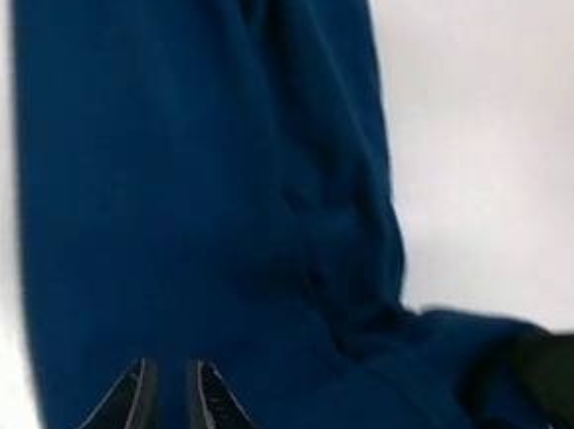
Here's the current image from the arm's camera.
* **the surface at column 270, row 252 range from camera (centimetres):** 34.5
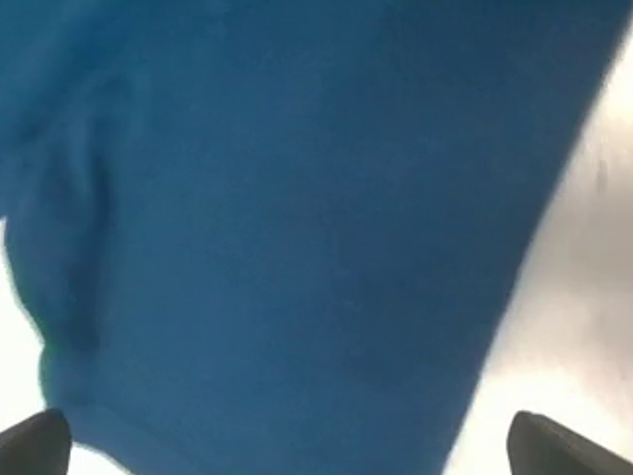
* **the surface at column 200, row 384 range from camera (centimetres):** 24.9
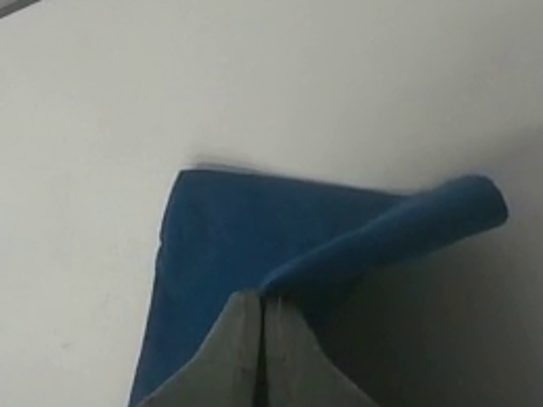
* **the surface at column 196, row 372 range from camera (centimetres):** 10.3
